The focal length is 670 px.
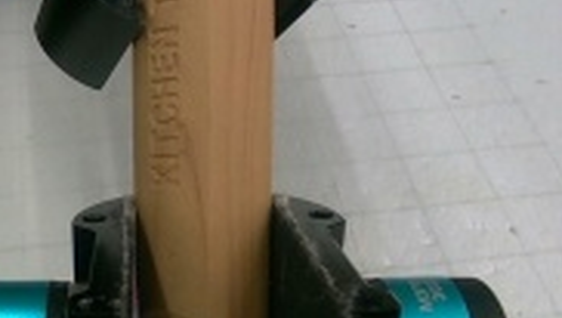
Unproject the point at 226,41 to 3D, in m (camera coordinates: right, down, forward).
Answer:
(-0.007, -0.015, 0.089)

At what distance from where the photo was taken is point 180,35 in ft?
0.29

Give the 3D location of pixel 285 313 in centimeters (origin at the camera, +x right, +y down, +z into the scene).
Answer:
(0.0, 2.1, 9.0)

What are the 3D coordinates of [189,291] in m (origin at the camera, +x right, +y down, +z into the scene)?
(-0.012, 0.017, 0.087)

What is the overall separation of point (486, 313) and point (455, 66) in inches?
7.43

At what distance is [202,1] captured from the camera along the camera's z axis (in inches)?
3.46

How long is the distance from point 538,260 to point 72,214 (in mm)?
135

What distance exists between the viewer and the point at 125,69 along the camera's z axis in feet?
0.78

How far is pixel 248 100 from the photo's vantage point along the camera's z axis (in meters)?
0.09

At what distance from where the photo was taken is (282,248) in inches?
3.58

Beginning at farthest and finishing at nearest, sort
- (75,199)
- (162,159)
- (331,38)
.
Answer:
(331,38)
(75,199)
(162,159)

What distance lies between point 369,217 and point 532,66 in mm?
97

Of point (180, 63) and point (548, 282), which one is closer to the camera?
point (180, 63)

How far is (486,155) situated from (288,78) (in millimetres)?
69

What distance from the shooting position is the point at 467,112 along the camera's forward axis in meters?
0.24

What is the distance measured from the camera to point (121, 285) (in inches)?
2.98

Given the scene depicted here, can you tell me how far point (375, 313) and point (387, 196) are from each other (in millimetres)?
143

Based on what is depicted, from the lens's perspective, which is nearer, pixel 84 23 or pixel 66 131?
pixel 84 23

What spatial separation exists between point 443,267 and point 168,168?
0.435 feet

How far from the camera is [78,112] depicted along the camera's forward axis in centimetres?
22.2

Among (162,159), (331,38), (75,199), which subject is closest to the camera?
(162,159)

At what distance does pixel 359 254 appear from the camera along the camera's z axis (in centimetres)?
20.0

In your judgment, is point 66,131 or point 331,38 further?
point 331,38
